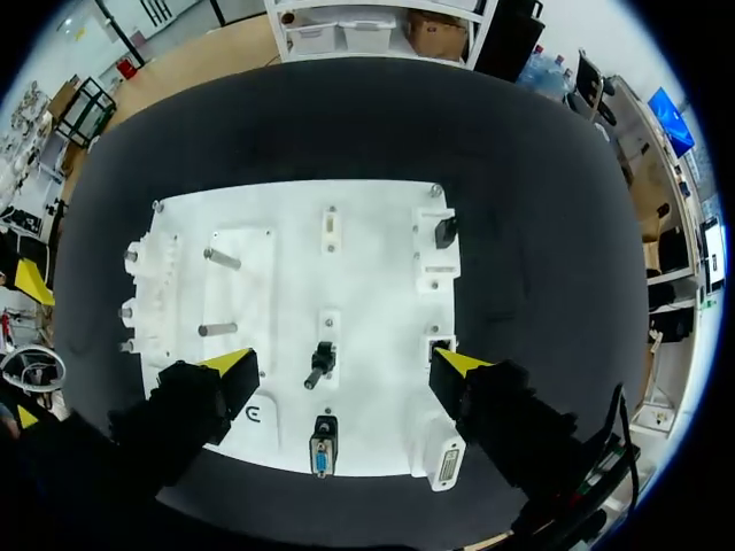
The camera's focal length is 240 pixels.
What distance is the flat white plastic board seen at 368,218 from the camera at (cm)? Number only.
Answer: 19
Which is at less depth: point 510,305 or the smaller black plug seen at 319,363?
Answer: smaller black plug seen at 319,363
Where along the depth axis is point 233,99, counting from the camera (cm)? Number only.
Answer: 23
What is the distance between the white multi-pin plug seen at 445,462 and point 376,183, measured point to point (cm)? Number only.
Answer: 21
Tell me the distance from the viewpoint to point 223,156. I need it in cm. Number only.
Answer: 21
